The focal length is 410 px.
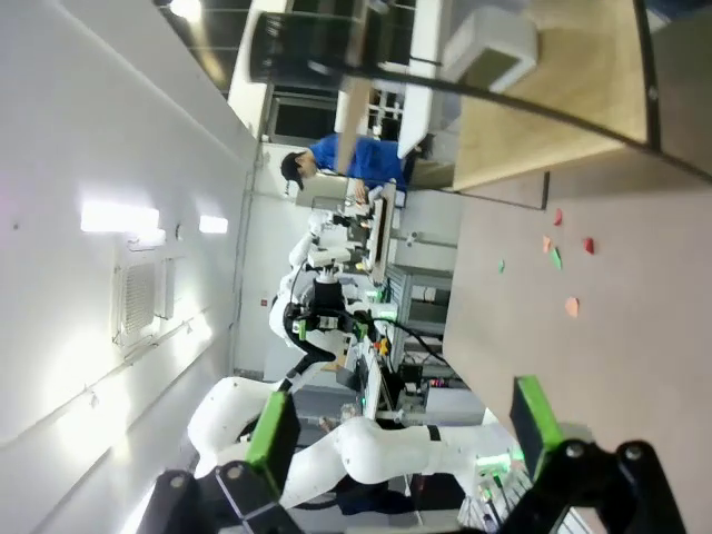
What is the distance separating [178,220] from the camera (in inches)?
134.56

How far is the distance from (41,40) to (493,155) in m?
1.949

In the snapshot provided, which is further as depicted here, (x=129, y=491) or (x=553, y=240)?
(x=129, y=491)

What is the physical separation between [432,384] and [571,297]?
186.4 centimetres

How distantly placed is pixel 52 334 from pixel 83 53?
1.501 m

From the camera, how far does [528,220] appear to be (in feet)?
2.046

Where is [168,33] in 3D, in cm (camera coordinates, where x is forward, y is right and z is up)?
(234.3, -128.3, 175.3)

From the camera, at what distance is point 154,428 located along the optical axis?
3.265 meters

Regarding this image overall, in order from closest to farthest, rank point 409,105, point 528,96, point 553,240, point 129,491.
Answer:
point 528,96
point 553,240
point 409,105
point 129,491

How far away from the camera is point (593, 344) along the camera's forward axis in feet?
1.386

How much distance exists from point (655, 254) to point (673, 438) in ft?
0.613

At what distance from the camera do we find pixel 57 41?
1.306 m

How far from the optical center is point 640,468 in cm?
7.1

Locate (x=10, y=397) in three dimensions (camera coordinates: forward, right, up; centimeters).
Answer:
(140.8, -163.5, -58.3)

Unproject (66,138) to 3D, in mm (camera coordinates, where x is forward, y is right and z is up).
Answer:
(1646, -1448, 718)

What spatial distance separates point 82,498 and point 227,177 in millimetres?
3834

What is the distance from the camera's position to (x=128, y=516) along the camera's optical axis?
8.697 ft

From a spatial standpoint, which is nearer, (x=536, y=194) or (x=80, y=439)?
(x=536, y=194)

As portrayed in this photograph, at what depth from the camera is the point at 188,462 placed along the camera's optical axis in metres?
3.796

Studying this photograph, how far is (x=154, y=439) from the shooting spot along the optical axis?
3.239 meters

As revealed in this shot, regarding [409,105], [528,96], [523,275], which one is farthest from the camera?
[409,105]

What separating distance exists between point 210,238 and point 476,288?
4049 mm
